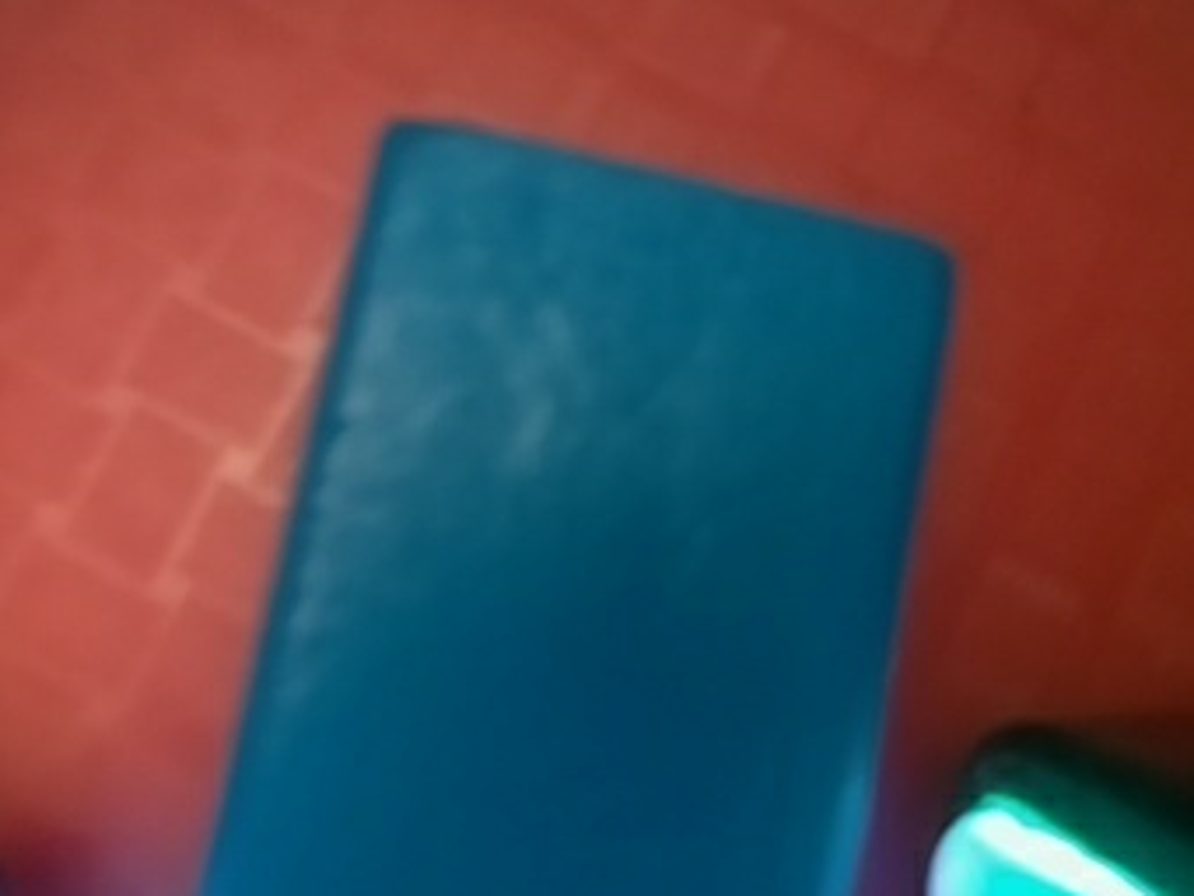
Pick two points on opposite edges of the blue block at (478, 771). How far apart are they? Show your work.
True size ≈ 3.7 cm
Endpoints: (248, 718), (858, 859)
Apparent size = sqrt((858 - 248)^2 + (859 - 718)^2) = 626 px
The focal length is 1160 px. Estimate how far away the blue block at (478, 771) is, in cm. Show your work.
Depth = focal length * true size / apparent size = 1160 * 3.7 / 626 = 6.9 cm
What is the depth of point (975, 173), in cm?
7.6
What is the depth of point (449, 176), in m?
0.07
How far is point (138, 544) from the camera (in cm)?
7.2
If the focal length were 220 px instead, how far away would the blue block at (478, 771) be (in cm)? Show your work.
Depth = focal length * true size / apparent size = 220 * 3.7 / 626 = 1.3 cm
